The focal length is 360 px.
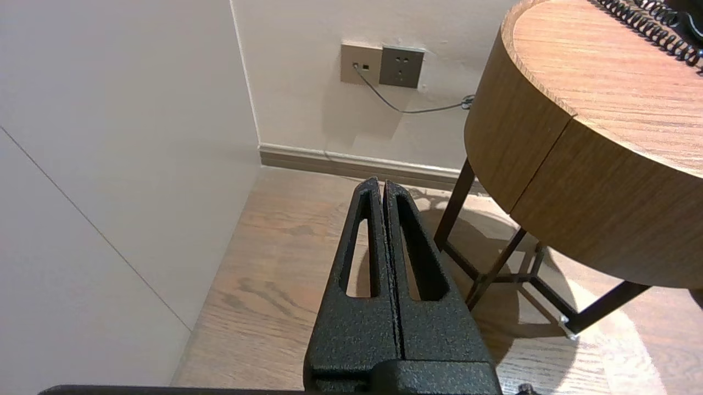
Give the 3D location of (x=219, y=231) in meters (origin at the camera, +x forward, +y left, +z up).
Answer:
(0.785, 0.291, -0.067)

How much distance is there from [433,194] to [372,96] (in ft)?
1.061

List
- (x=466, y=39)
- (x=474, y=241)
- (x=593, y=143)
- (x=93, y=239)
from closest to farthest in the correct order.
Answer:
(x=593, y=143), (x=93, y=239), (x=466, y=39), (x=474, y=241)

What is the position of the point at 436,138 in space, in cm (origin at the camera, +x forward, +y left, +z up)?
(86.9, -20.8, 15.3)

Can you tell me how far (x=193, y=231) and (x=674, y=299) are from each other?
1.071 m

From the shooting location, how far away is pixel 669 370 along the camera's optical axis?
0.711 metres

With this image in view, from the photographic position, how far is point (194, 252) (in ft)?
2.260

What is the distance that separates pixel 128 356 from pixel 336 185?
0.607 metres

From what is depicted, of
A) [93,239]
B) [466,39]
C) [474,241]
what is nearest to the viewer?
[93,239]

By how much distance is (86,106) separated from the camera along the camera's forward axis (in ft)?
1.326

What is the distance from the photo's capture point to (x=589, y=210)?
0.353 m

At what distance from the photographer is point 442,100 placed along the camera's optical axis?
78.9cm

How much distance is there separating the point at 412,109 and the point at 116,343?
2.310 ft

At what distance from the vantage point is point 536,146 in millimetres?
366

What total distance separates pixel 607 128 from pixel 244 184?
30.17 inches

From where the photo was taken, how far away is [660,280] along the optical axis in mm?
384

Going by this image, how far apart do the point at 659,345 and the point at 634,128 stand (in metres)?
0.690

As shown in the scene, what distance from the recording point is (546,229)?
1.324ft

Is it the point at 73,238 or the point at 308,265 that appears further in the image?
the point at 308,265

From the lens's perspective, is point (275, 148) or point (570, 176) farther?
point (275, 148)

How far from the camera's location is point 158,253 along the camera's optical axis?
575 mm

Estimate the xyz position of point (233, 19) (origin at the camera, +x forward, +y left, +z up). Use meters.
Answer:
(0.719, 0.239, 0.369)

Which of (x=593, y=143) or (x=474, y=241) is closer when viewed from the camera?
(x=593, y=143)
